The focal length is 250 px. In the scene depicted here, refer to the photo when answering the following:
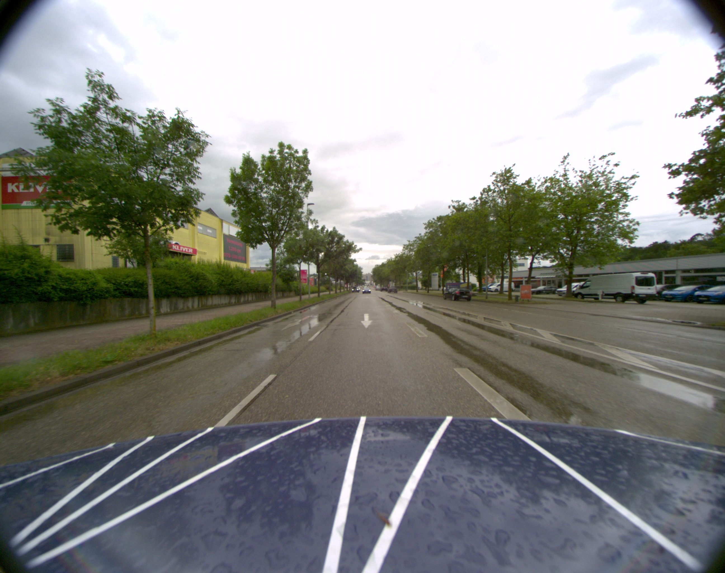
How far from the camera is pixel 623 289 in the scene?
69.3 feet

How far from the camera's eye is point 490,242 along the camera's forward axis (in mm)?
20895

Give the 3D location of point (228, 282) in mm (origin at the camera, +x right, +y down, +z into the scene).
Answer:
(-10763, -580, 20259)

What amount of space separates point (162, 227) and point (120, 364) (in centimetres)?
377

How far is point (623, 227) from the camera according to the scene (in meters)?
20.2

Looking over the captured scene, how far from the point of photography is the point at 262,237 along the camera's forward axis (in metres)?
14.9

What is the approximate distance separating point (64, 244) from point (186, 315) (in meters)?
15.0

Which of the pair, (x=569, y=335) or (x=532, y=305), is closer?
(x=569, y=335)

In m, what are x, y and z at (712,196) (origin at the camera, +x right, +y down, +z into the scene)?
(12.20, -3.23, 8.90)

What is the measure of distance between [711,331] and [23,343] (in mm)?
22426

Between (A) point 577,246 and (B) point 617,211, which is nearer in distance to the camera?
(B) point 617,211

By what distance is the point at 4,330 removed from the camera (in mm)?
8164

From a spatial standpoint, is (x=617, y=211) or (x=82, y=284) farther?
(x=617, y=211)

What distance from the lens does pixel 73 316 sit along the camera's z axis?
10069 millimetres

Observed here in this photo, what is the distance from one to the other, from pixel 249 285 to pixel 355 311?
12.3m

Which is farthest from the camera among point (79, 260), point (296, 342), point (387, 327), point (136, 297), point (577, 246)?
point (577, 246)

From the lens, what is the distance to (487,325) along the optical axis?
1014cm

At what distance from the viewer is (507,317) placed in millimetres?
12762

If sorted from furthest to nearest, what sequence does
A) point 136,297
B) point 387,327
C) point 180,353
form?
point 136,297
point 387,327
point 180,353

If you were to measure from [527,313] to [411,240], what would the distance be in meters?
47.7

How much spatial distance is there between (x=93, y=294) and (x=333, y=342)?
10.7m

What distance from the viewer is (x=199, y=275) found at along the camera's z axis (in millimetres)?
16656

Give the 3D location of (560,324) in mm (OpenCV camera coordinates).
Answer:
(7874, 1420, 10195)
